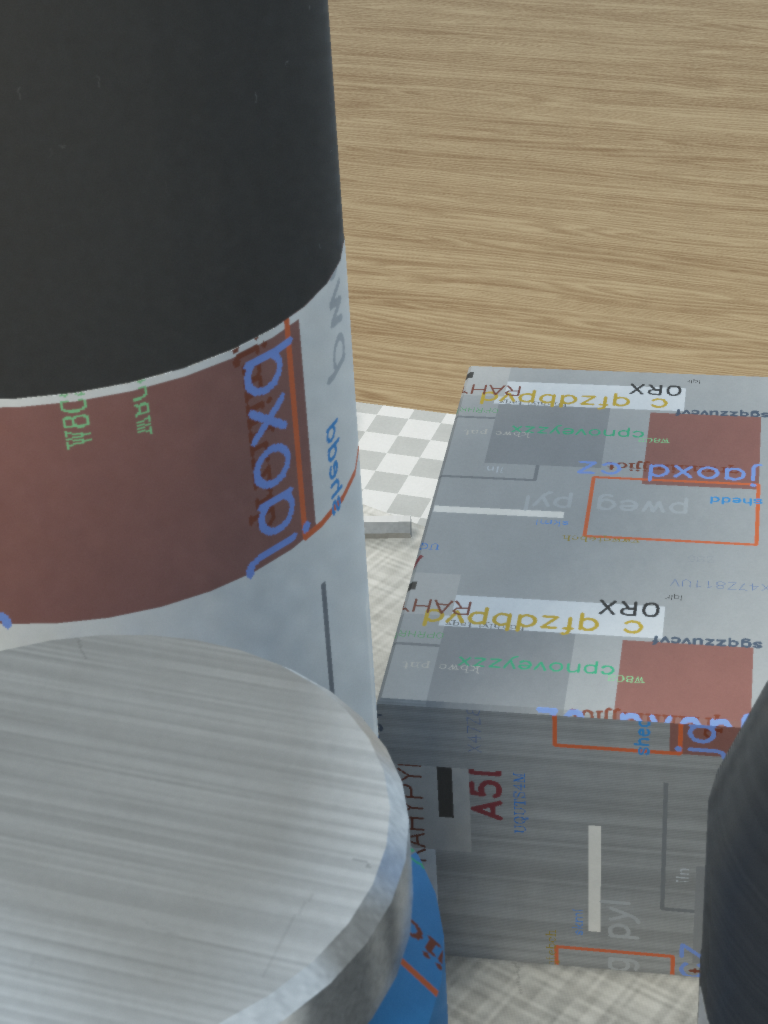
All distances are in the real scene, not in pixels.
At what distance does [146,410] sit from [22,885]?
80 mm

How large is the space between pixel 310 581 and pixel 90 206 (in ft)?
0.25

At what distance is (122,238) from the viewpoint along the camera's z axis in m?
0.27

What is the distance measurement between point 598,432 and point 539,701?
0.09 metres

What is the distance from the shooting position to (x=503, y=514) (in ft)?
1.36

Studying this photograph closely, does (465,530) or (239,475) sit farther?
(465,530)

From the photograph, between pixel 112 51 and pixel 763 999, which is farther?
pixel 112 51

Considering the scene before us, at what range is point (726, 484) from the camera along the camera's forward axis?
1.376 feet

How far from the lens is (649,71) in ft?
9.11

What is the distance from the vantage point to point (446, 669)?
0.37 m

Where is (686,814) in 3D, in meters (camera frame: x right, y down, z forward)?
(0.054, 0.054, 0.368)

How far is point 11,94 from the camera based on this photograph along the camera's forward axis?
25.2cm

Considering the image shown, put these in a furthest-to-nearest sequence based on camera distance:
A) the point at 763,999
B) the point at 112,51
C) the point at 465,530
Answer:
1. the point at 465,530
2. the point at 112,51
3. the point at 763,999

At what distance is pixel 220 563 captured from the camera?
0.978 feet

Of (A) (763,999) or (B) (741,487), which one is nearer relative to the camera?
(A) (763,999)

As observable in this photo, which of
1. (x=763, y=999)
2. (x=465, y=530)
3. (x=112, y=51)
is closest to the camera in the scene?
(x=763, y=999)

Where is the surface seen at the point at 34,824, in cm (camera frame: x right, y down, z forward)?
(-3.9, 3.5, 22.9)

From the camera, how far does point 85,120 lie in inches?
10.07

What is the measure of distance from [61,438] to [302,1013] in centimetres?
10.0

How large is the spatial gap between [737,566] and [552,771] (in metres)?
0.06

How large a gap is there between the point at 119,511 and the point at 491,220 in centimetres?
215.5

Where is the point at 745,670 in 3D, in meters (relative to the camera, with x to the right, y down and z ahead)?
(0.064, 0.028, 0.367)

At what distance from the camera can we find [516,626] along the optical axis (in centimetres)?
38.2
